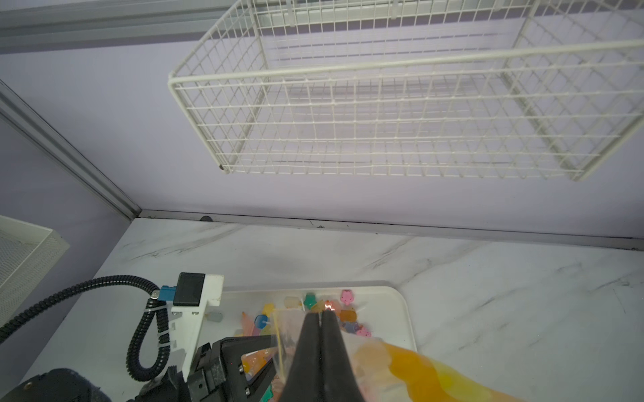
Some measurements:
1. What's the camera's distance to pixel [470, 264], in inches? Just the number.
17.0
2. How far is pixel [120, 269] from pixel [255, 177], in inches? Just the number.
14.3
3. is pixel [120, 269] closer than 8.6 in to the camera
No
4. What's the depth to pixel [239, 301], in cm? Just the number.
42.6
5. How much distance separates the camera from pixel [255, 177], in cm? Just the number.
46.0
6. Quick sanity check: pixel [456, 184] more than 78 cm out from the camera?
No
